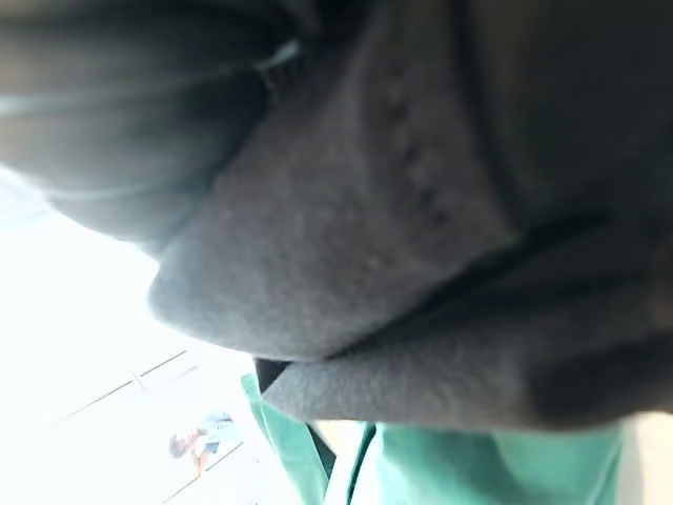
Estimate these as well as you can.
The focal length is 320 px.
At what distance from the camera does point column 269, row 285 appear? approximately 7.1 cm
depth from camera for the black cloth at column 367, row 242 approximately 6.0 cm
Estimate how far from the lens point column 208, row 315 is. approximately 8.0 cm
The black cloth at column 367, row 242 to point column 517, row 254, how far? approximately 2.7 cm
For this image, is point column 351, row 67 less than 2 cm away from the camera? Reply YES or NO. NO
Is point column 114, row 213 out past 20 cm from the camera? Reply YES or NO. NO
